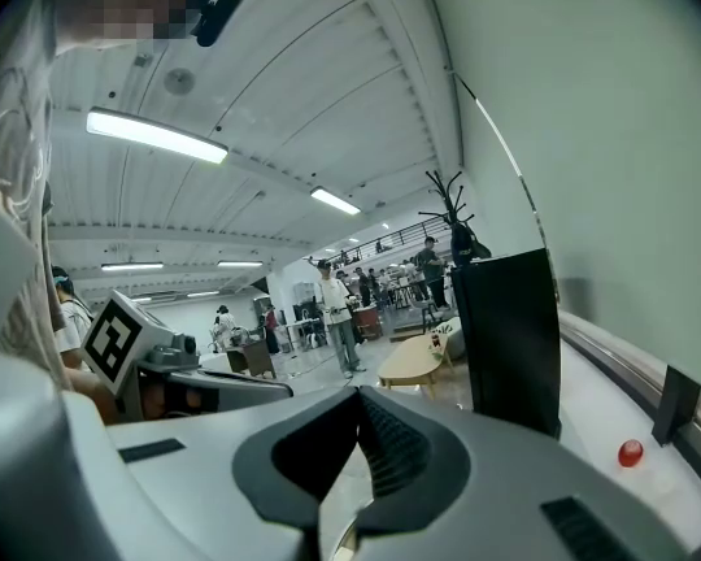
Say how far the surface at <514, 227> is from the surface at <495, 226>.
Roughly 65 cm.
Say how far the surface at <255, 370> is from the surface at <384, 135>.
Roughly 413 cm.
Say how far the surface at <231, 357> is from the surface at <282, 288>.
Roughly 210 cm.
Give me the range from the camera to the surface at <384, 135>.
Roughly 215 cm.
If I'm looking through this camera, how far away is the surface at <231, 357>?
Roughly 336 cm.
checking depth order, the surface at <255, 370> or the surface at <514, 227> nearer the camera?
The surface at <514, 227>.
camera to the surface at <282, 288> distance pls
Roughly 493 cm.
